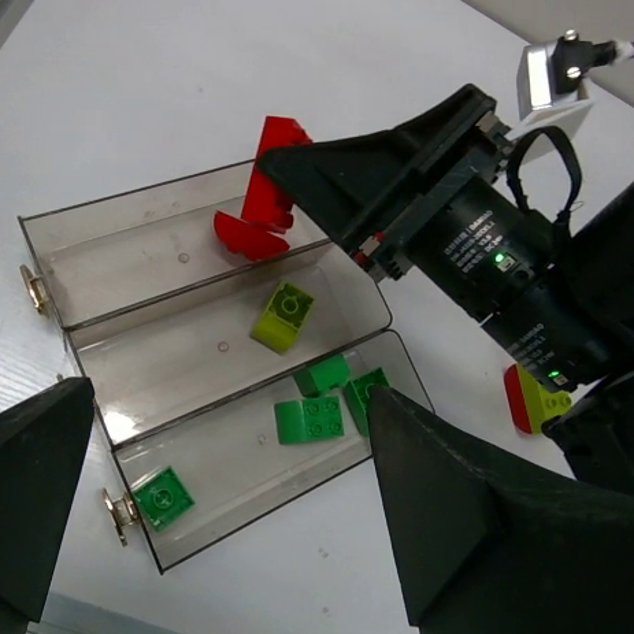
Of the two ends of the x-interval covering the small green lego @ 278,327 and the yellow-green lego @ 545,404, which, right or left, is set by the small green lego @ 278,327?
a: right
b: left
Answer:
b: left
Trading the positions of the yellow-green lego @ 545,404 and the small green lego @ 278,327, which of them, the yellow-green lego @ 545,404 or the small green lego @ 278,327, moves to the right?
a: the small green lego
b: the yellow-green lego
Answer:
a: the small green lego
